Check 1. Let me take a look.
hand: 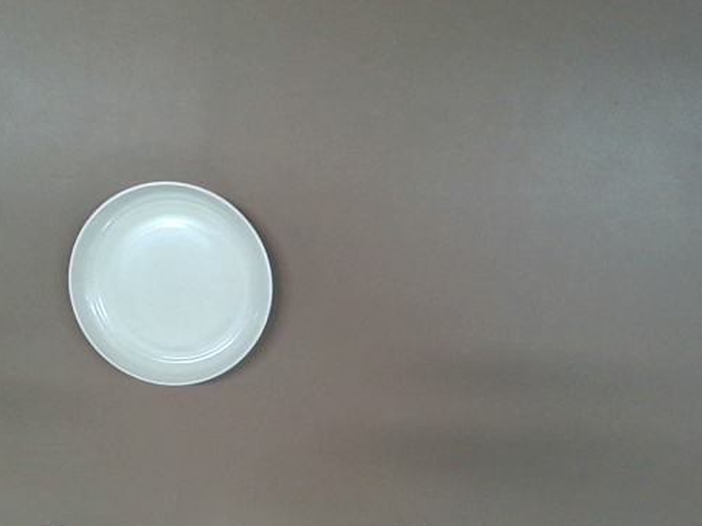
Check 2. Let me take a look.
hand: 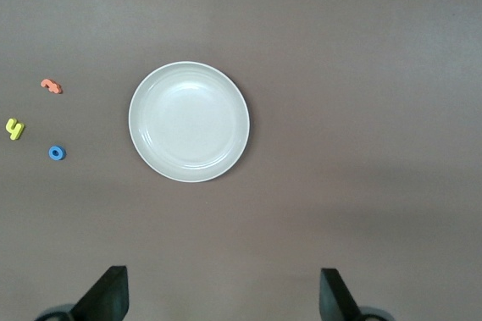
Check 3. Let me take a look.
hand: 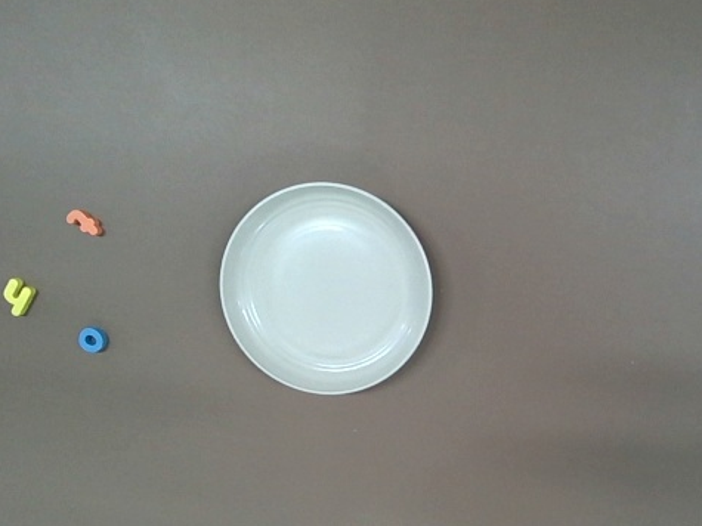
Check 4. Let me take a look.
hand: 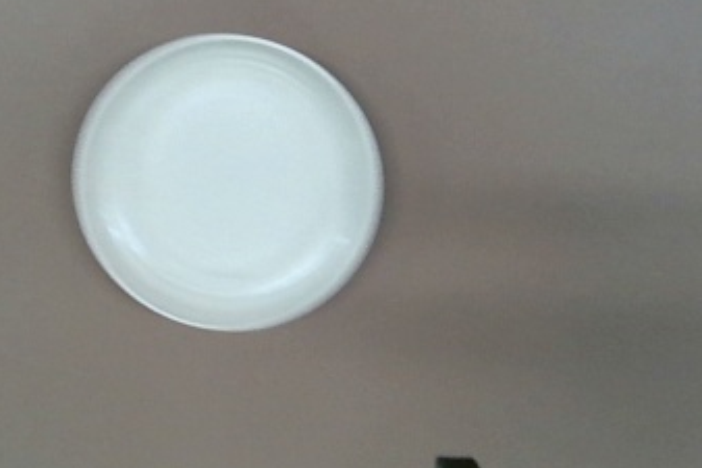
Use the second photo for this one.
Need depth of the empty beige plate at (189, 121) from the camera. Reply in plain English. Seen from the camera, the empty beige plate at (189, 121) lies at a depth of 55.2 centimetres.
